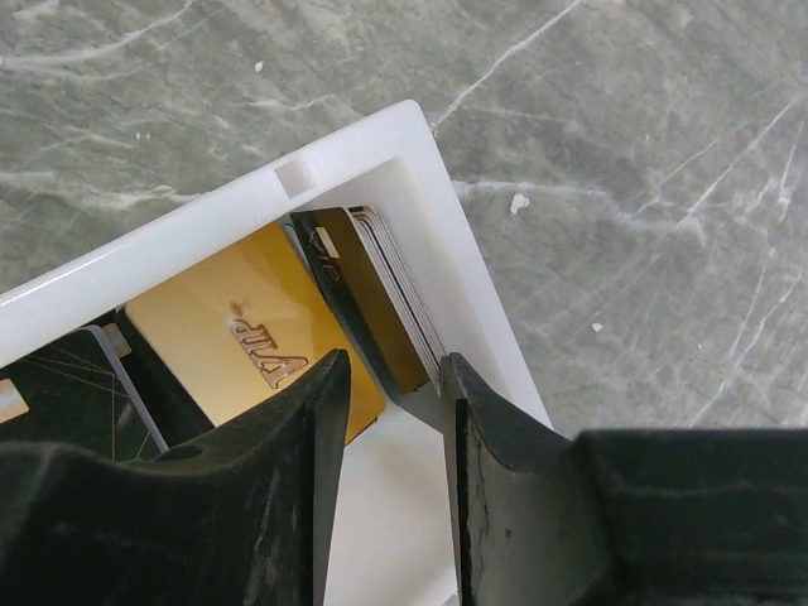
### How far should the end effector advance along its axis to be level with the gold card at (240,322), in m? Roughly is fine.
0.01 m.

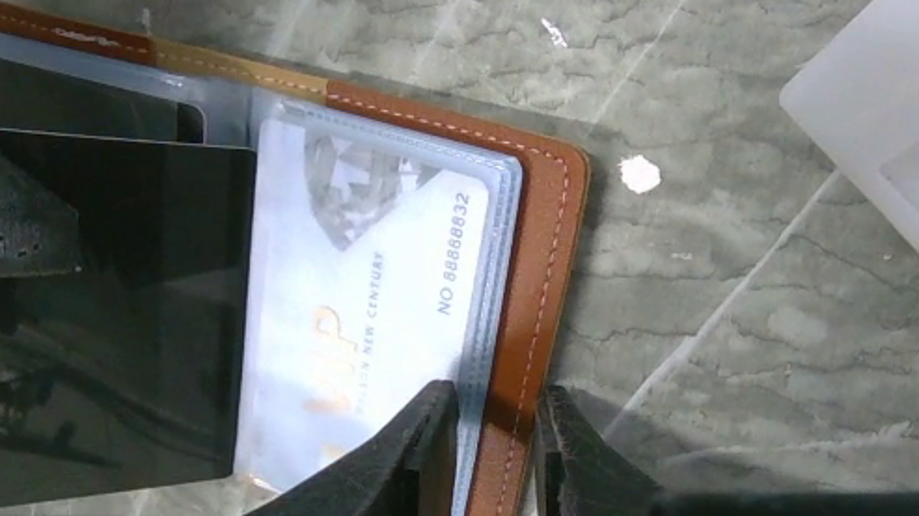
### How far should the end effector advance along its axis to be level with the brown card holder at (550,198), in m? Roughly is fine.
0.02 m.

